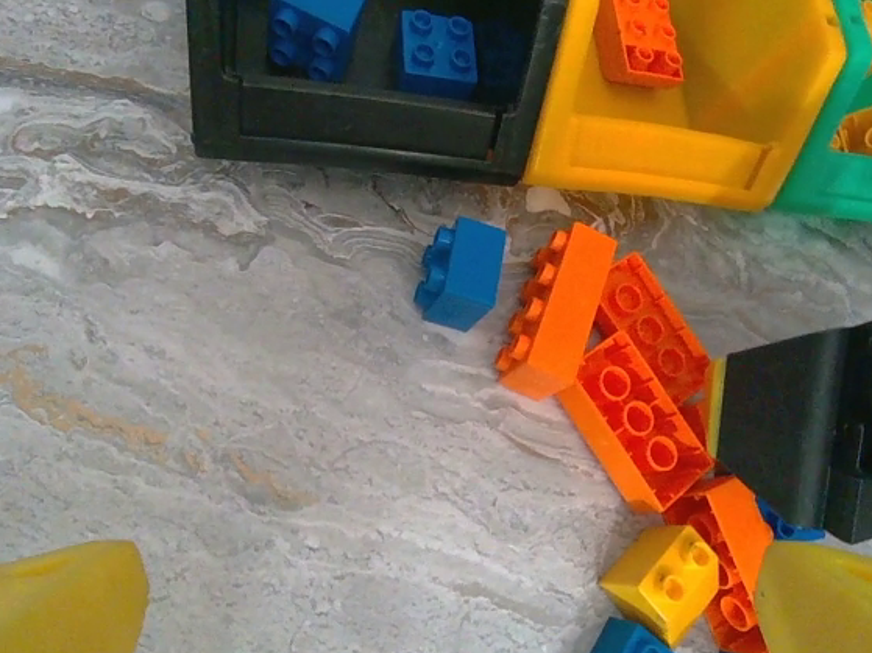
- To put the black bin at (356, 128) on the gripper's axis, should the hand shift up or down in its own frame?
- Shift up.
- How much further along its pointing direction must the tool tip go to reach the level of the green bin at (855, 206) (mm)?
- Estimated 216 millimeters.
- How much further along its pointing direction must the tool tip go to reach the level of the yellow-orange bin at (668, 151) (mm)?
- Estimated 189 millimeters.
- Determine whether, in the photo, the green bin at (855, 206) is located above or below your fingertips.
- The green bin at (855, 206) appears above the fingertips in the photo.
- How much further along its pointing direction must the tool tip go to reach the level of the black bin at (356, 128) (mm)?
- Estimated 158 millimeters.
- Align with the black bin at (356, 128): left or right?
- left
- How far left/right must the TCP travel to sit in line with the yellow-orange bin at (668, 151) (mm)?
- My estimate is 89 millimeters right.
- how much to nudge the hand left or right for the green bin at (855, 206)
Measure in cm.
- My estimate is 18.9 centimeters right.
